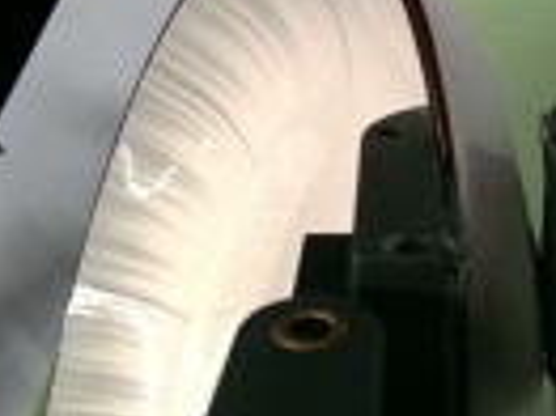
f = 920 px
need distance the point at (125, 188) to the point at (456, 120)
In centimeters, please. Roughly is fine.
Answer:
14 centimeters
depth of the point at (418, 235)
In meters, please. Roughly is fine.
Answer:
0.08 meters
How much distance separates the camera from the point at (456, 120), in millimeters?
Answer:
96 millimeters
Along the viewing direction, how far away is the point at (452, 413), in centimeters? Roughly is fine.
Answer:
8 centimeters
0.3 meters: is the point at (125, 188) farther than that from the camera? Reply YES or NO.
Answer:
NO
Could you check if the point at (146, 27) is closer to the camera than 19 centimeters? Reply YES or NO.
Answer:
NO
